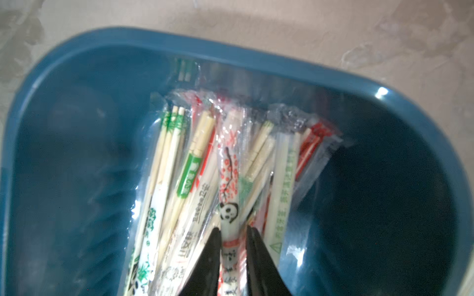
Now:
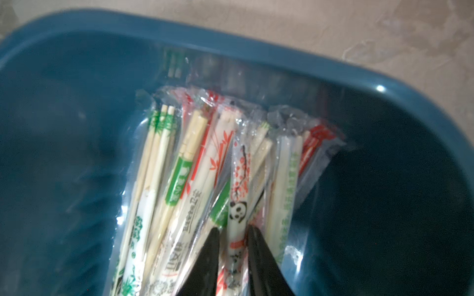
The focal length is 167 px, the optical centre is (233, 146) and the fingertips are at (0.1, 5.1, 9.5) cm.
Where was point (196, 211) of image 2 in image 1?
[205, 203]
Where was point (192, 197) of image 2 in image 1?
[201, 191]
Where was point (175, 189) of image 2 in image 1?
[186, 183]
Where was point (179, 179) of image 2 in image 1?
[189, 174]
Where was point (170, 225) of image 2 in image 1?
[180, 217]
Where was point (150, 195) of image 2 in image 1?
[162, 189]
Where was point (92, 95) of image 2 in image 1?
[114, 100]
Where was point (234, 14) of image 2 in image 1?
[239, 22]
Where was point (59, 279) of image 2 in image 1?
[81, 264]
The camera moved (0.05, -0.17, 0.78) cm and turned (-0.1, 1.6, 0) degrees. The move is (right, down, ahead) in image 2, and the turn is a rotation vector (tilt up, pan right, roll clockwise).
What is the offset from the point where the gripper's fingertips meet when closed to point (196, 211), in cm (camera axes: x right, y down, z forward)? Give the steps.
Same point in image 1: (205, 203)
Lens distortion: small
Without the rotation = (205, 203) rotated by (0.1, -1.6, 0) degrees = (200, 203)
Shift in y = 203 - 211 = -8 px, too small to triangulate
Estimated depth ≈ 9.8 cm
Right of the camera ≈ -2.2 cm
Down from the camera ≈ 3.5 cm
Offset = (right, down, depth) - fingertips = (-2.2, 3.5, 9.8) - (0.1, 5.1, 9.5) = (-2.3, -1.6, 0.3) cm
Between the fingers? maybe
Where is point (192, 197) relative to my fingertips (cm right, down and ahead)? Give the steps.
Same point in image 1: (201, 191)
Lens distortion: small
Without the rotation = (201, 191) rotated by (0.1, -1.6, 0) degrees = (196, 191)
Shift in y = 191 - 197 = -6 px, too small to triangulate
Estimated depth ≈ 9.7 cm
Right of the camera ≈ -2.4 cm
Down from the camera ≈ 2.7 cm
Offset = (right, down, depth) - fingertips = (-2.4, 2.7, 9.7) - (0.1, 5.1, 9.5) = (-2.5, -2.4, 0.2) cm
Between the fingers? no
